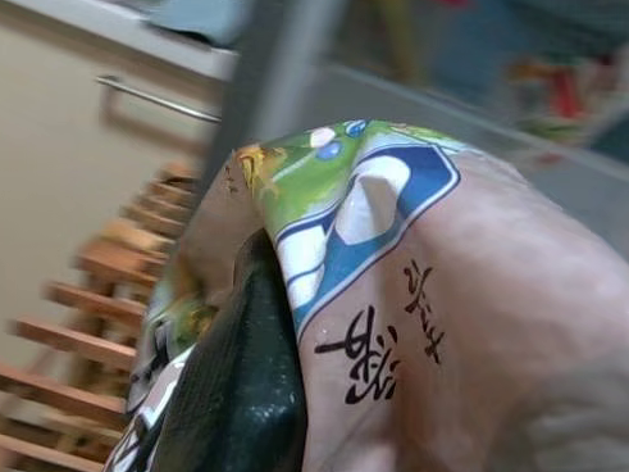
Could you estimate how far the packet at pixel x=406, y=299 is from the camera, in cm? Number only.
6.2
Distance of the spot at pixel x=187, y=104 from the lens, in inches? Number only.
26.3
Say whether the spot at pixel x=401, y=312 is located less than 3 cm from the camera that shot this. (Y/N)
N
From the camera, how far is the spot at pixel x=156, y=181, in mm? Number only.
696
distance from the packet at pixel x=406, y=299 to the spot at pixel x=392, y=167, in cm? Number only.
1.8
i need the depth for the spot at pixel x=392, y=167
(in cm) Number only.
6.9
